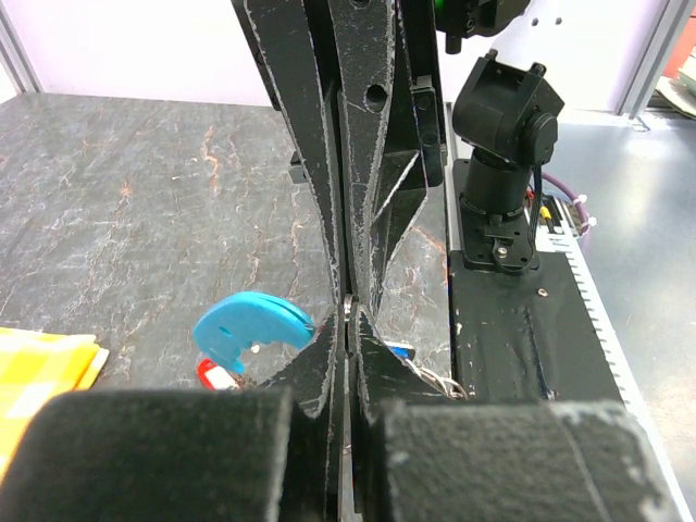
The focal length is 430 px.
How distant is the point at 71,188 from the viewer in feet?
1.617

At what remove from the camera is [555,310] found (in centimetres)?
35.9

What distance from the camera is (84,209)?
0.461 meters

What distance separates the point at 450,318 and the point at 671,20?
563mm

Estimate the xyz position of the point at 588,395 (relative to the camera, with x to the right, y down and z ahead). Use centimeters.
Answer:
(16.5, 9.4, 29.8)

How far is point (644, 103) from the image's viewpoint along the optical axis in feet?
2.123

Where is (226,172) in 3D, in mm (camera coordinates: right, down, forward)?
(-157, -111, 524)

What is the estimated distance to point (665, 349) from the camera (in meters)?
0.331

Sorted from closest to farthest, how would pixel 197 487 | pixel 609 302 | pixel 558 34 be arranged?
1. pixel 197 487
2. pixel 609 302
3. pixel 558 34

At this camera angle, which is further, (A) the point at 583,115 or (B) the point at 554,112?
(A) the point at 583,115

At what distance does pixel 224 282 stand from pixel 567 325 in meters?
0.294

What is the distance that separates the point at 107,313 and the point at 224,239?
0.409ft

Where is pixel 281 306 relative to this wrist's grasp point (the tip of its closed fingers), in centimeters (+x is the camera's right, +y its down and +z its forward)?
(-2.5, -0.2, 0.8)

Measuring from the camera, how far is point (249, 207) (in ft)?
1.542

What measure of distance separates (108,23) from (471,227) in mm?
661

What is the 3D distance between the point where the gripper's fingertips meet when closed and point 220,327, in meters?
0.059

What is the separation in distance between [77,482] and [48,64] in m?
0.932

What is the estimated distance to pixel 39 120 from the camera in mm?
631

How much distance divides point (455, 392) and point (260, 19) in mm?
262

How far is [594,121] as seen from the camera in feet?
2.132

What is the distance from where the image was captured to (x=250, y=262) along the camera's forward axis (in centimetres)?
40.1

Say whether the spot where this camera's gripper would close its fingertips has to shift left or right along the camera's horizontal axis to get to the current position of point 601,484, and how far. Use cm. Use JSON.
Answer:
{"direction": "right", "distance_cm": 1.9}

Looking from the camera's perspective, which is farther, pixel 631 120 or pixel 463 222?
pixel 631 120

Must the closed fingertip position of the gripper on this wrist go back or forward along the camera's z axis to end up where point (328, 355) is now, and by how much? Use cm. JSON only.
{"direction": "back", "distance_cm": 4.9}

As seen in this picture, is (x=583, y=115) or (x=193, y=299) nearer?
(x=193, y=299)

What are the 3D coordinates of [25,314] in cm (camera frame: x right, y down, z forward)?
(-27.2, 4.4, 34.9)

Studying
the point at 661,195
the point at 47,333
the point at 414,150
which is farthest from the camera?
the point at 661,195
